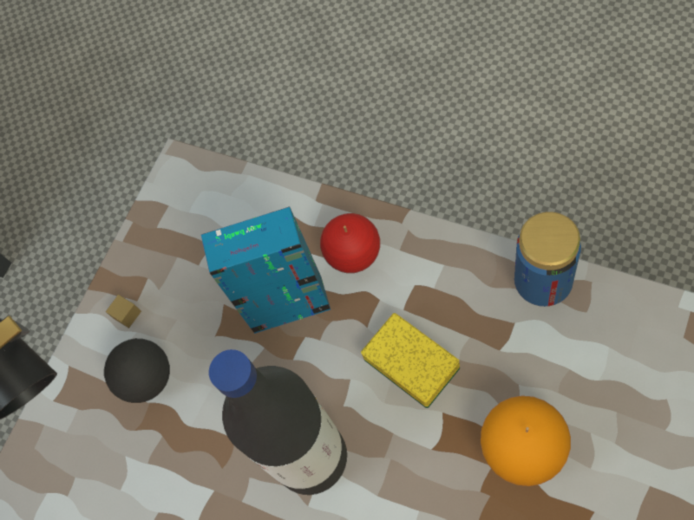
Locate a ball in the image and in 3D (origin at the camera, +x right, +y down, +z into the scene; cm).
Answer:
(136,370), at (-21.0, 11.0, 87.5)

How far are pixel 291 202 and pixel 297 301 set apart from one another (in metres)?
0.150

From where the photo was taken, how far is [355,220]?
91.5 cm

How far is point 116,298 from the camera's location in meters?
0.956

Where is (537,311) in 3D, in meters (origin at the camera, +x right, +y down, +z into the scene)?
(0.196, 0.053, 0.905)

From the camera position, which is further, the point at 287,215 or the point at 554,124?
the point at 554,124

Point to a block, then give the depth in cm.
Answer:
(123,311), 94.8 cm

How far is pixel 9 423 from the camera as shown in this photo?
5.642ft

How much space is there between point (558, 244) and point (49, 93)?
1.555m

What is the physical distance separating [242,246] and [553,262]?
28.5 centimetres

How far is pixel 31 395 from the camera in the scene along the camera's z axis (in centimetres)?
84.4

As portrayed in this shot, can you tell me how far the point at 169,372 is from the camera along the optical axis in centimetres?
91.0

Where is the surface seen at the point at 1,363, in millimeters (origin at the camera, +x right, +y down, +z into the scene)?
(-310, 93, 787)

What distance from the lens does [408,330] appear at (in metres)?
0.889

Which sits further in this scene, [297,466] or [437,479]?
[437,479]

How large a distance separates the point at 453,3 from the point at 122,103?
78.0 centimetres

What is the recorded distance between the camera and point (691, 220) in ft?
5.518

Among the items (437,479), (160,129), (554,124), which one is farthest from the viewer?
(160,129)

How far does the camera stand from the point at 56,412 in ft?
3.076
